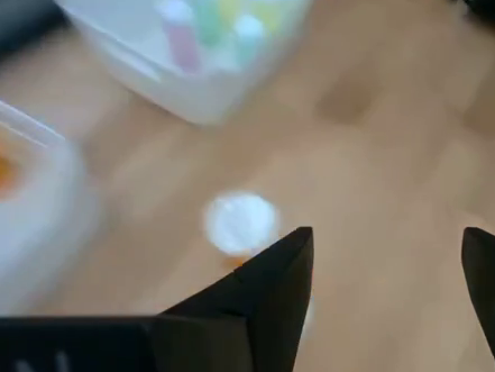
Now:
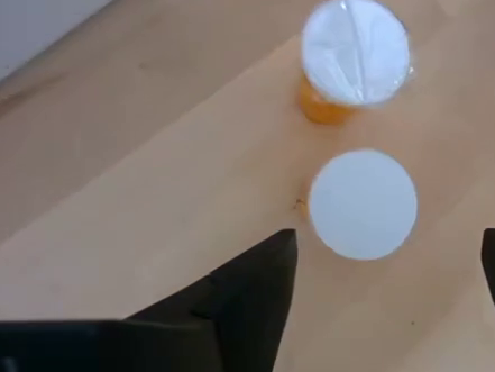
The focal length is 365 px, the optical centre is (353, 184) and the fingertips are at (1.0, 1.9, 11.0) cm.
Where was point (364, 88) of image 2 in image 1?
[252, 243]
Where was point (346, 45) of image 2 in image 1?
[236, 224]
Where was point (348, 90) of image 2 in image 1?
[243, 247]
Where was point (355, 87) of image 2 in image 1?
[245, 243]
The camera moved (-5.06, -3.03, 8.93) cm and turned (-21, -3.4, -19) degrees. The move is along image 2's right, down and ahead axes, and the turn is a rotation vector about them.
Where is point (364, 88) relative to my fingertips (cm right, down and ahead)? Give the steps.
In image 1: (252, 243)
Lens distortion: small
Corrected for the turn = (252, 243) rotated by (21, 3.4, 19) degrees = (281, 77)
Shift in x = 281 - 364 = -83 px
Pixels from centre = 281 - 353 = -72 px
Depth = (focal length · move right - pixels from centre · move ahead) / shift = (365 · (-5.06) - (-72) · 8.93) / (-83) = (-1846.9 - (-642.96)) / (-83) = -1203.94 / (-83) = 14.5 cm
Right of the camera = (x - centre x) · depth / focal length = (364 - 353) · 14.5 / 365 = 0.4 cm
Down from the camera = (y - centre y) · depth / focal length = (88 - 184) · 14.5 / 365 = -3.8 cm
From the fingertips = (right, down, depth) - fingertips = (0.4, -3.8, 14.5) - (1.0, 1.9, 11.0) = (-0.6, -5.7, 3.5) cm
If I closed now, would that point be between the fingertips? no
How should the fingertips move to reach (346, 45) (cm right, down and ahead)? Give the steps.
In image 1: (236, 224)
Lens distortion: small
Corrected for the turn = (236, 224) rotated by (21, 3.4, 19) degrees = (270, 52)
Shift in x = 270 - 346 = -76 px
Pixels from centre = 270 - 353 = -83 px
Depth = (focal length · move right - pixels from centre · move ahead) / shift = (365 · (-5.06) - (-83) · 8.93) / (-76) = (-1846.9 - (-741.19)) / (-76) = -1105.71 / (-76) = 14.5 cm
Right of the camera = (x - centre x) · depth / focal length = (346 - 353) · 14.5 / 365 = -0.3 cm
Down from the camera = (y - centre y) · depth / focal length = (45 - 184) · 14.5 / 365 = -5.5 cm
From the fingertips = (right, down, depth) - fingertips = (-0.3, -5.5, 14.5) - (1.0, 1.9, 11.0) = (-1.3, -7.4, 3.5) cm
If I closed now, would that point be between the fingertips? no
